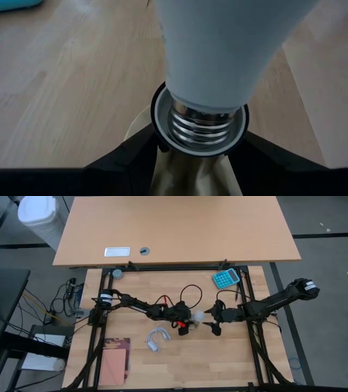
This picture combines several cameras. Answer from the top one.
**Question:** Right or left: which way to slide the gripper toward the round socket @ 163,116? Answer in JSON.
**Answer:** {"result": "left"}

**Question:** Teleop question: on the wrist feed, do I drive up or down to aim at the round socket @ 163,116? Answer in JSON.
**Answer:** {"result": "up"}

